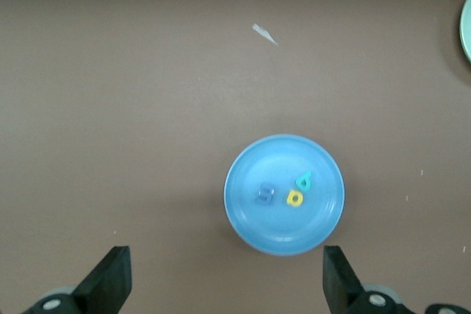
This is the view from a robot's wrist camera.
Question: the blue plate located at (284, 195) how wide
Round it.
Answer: Roughly 0.20 metres.

